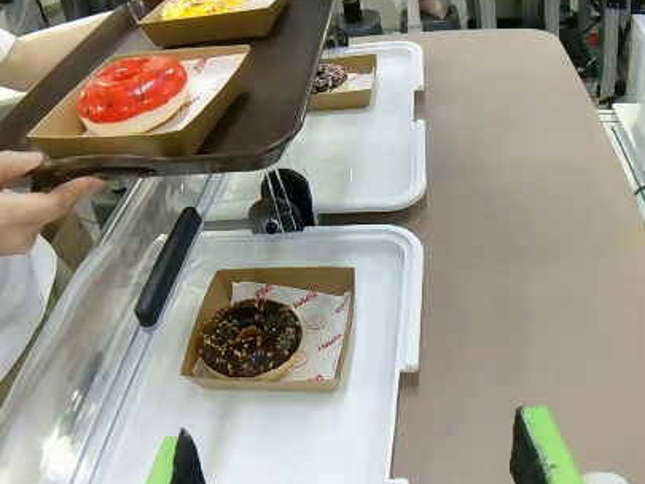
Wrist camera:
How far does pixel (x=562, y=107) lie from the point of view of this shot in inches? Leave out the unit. 30.5
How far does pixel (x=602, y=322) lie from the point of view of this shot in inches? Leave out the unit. 19.4
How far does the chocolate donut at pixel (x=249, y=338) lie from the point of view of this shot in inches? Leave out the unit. 19.9
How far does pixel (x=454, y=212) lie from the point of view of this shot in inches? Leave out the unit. 25.1
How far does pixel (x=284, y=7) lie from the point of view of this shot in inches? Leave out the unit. 23.1
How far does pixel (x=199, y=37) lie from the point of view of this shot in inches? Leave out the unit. 21.5
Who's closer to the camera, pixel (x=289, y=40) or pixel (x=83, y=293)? pixel (x=83, y=293)
